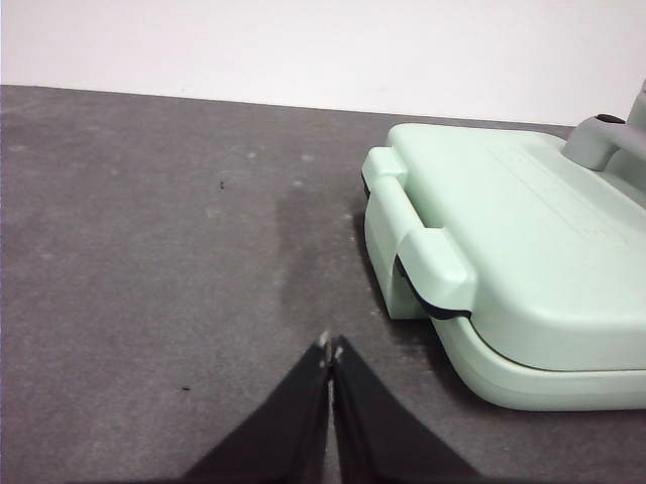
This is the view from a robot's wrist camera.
1. Which of the spot at pixel (x=140, y=377) and the spot at pixel (x=356, y=363) is at the front, depth-wise?
[A] the spot at pixel (x=140, y=377)
[B] the spot at pixel (x=356, y=363)
B
2. The spot at pixel (x=544, y=427) to the spot at pixel (x=356, y=363), how far?
[A] 20.4 cm
[B] 12.4 cm
A
3. the depth at the spot at pixel (x=544, y=427)?
[A] 35.9 cm
[B] 25.5 cm
[C] 71.1 cm
[D] 50.5 cm
B
4. How far is the spot at pixel (x=153, y=396) from where the picture was taken?
[A] 154.2 cm
[B] 45.2 cm
[C] 24.5 cm
[D] 83.5 cm
C
5. Give an estimate of the distance between the spot at pixel (x=309, y=389) and the spot at pixel (x=140, y=377).
[A] 9.5 cm
[B] 19.6 cm
[C] 40.5 cm
B
